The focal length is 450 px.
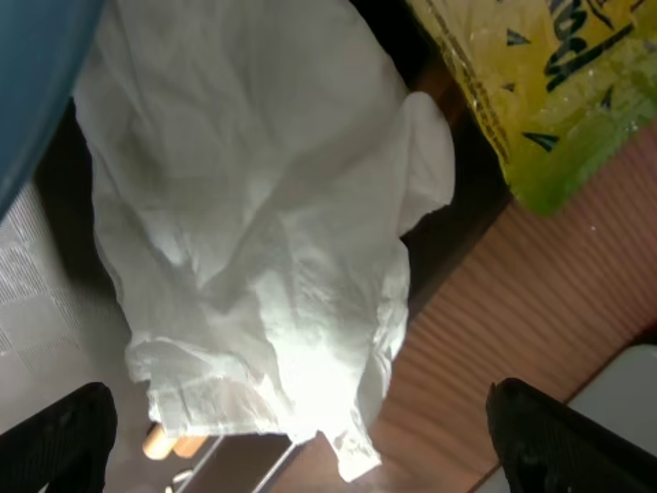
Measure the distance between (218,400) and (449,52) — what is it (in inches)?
3.33

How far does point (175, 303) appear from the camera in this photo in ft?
0.290

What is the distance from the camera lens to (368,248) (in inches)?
3.41

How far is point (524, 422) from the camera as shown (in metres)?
0.084

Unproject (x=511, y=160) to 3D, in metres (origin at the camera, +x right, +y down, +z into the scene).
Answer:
(0.038, -0.018, 0.096)

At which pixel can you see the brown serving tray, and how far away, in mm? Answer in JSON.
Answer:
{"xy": [576, 285], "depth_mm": 170}

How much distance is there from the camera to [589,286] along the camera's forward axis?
173 millimetres

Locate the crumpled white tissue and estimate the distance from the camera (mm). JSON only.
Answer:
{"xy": [259, 247], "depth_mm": 86}

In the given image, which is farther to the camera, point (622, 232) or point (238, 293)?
point (622, 232)

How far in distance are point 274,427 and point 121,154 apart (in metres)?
0.068

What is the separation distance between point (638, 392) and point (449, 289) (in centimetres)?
11.3

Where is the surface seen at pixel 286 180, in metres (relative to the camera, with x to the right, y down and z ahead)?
(-0.008, -0.012, 0.084)

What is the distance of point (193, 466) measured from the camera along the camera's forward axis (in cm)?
13.9

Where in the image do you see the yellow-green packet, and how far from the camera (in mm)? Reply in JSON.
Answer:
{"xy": [560, 82], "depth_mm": 98}

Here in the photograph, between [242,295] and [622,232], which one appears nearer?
[242,295]

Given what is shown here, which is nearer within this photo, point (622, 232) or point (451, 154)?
point (451, 154)

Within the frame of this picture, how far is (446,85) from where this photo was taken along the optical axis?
101 mm

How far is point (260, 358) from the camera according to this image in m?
0.093

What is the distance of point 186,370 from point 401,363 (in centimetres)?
8.5

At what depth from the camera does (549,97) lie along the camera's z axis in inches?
3.82
